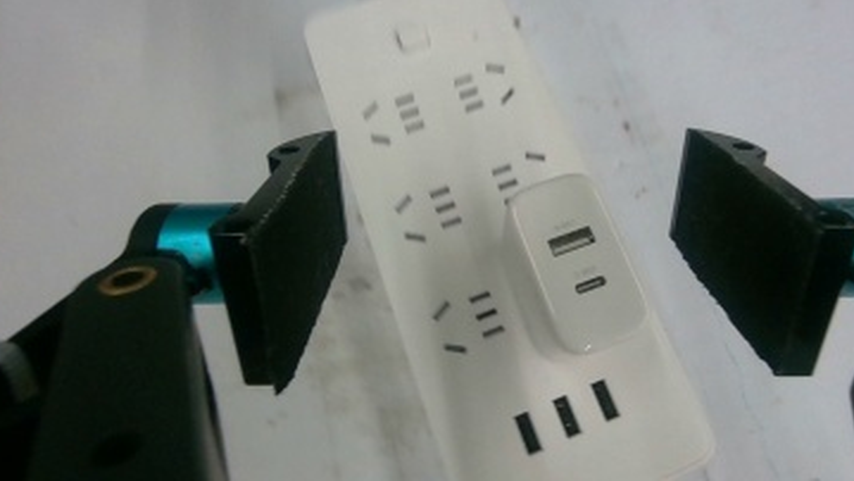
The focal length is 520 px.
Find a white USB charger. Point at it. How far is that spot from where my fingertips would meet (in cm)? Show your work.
Where the fingertips would meet: at (508, 224), depth ≈ 11.2 cm
White USB charger: at (576, 267), depth ≈ 13.7 cm
Ahead = object depth - fingertip depth = 13.7 - 11.2 = 2.5 cm
Right of the fingertips ≈ 2.0 cm
Down from the fingertips ≈ 1.3 cm
Total distance = √(ahead² + right² + down²) = √(2.5² + 2.0² + 1.3²) = 3.5 cm
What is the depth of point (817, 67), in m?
0.248
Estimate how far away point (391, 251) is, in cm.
18.9
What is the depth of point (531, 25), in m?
0.257
